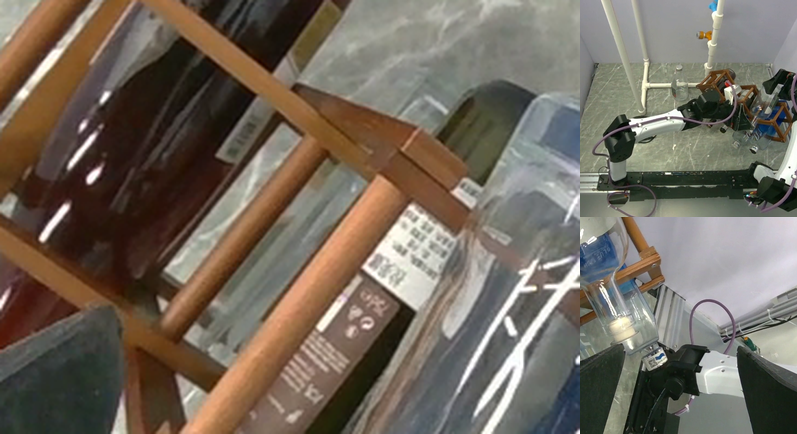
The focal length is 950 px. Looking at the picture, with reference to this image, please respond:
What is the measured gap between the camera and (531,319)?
20.0 centimetres

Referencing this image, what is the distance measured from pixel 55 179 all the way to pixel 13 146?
0.140 ft

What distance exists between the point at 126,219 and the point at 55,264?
5.5 cm

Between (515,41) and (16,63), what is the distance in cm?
28.2

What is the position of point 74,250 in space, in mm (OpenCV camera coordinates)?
(-89, 14, 417)

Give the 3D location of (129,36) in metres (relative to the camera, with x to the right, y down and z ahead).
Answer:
(-0.064, -0.074, 0.395)

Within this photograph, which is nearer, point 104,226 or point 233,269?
point 233,269

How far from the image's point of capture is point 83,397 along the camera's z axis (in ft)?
0.46

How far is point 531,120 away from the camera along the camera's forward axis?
0.22 metres

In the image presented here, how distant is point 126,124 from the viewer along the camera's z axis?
0.40m

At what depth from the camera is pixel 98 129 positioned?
0.40 metres

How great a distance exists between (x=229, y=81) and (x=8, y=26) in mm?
362

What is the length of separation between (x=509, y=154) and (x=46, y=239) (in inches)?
9.79

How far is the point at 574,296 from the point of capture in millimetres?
195

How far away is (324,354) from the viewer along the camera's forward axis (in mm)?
313

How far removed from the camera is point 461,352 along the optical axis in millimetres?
212

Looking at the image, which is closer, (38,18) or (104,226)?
(38,18)

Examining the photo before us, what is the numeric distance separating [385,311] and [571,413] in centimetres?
11.8

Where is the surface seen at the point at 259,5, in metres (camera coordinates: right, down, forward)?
(-0.011, -0.085, 0.383)

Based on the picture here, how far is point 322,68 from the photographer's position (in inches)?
22.51
